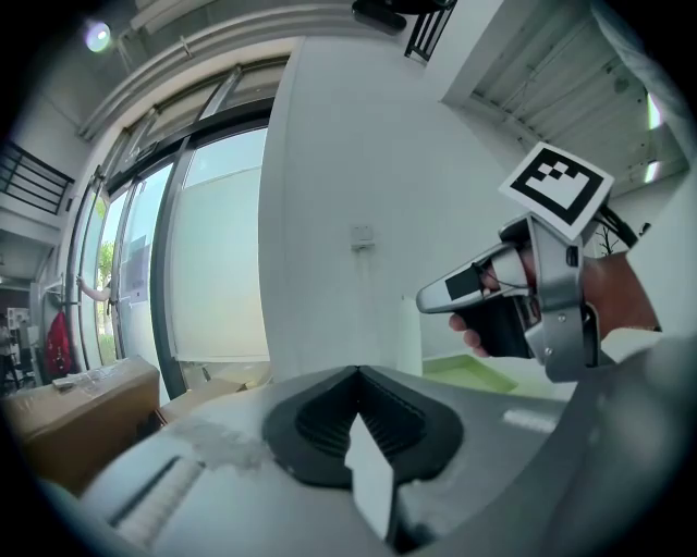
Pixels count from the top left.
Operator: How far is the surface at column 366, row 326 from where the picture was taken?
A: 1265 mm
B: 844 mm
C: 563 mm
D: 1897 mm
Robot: C: 563 mm
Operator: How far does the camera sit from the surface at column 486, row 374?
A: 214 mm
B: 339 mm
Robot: B: 339 mm
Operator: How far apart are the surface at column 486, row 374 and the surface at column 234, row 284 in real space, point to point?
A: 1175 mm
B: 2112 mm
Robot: A: 1175 mm
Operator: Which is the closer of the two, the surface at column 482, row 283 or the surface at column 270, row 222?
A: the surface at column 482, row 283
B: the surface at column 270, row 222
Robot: A: the surface at column 482, row 283
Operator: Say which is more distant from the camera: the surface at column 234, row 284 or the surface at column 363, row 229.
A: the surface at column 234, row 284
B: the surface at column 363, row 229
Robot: A: the surface at column 234, row 284
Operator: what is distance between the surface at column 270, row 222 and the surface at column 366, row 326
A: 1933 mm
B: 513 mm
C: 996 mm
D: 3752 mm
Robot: B: 513 mm
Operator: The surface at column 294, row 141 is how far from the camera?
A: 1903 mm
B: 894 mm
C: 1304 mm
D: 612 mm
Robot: D: 612 mm
